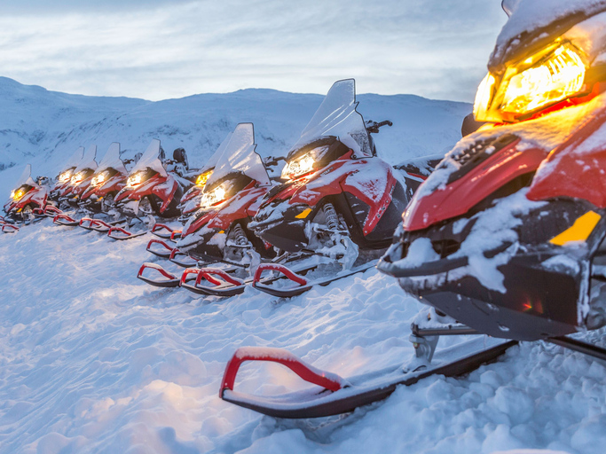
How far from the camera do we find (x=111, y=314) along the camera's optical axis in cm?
430

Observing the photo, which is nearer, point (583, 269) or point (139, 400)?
point (583, 269)

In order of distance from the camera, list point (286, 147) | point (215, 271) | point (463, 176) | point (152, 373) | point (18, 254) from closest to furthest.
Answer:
point (463, 176)
point (152, 373)
point (215, 271)
point (18, 254)
point (286, 147)

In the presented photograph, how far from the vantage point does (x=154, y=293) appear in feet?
16.2

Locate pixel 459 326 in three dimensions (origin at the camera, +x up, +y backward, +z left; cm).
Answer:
(-39, -169, -61)

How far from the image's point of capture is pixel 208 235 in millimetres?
5186

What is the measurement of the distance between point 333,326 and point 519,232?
175cm

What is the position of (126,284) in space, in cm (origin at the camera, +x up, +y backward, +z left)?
(-73, -562, 225)

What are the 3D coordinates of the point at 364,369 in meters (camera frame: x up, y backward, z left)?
(-0.70, -2.13, -0.30)

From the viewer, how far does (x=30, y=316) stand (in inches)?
201

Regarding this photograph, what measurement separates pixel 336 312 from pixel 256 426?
1508 mm

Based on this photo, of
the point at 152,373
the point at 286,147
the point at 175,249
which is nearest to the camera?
the point at 152,373

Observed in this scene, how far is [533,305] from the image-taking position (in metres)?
1.23

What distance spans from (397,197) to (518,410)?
2.85 meters

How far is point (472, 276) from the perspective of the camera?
1.29 metres

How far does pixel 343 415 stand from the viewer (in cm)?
171

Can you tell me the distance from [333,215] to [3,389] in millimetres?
2902

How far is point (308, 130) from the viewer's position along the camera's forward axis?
4.64 m

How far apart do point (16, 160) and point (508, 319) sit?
60.6 metres

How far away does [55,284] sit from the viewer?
615 centimetres

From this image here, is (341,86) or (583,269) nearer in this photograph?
(583,269)

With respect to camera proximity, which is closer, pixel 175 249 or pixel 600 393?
pixel 600 393

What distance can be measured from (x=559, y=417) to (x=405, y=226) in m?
0.80
